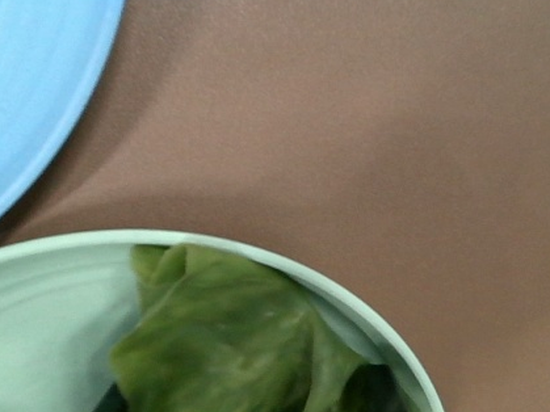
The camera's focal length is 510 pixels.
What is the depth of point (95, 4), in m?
0.111
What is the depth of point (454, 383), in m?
0.183
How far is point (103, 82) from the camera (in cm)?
13.5
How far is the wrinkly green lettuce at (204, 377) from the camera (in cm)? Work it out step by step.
Real size ≈ 6.0 cm
Endpoints: (116, 377), (348, 377)
Apparent size = 348 - 116 = 232 px
Distance = focal length × real size / apparent size = 510 × 6.0 / 232 = 13.2 cm
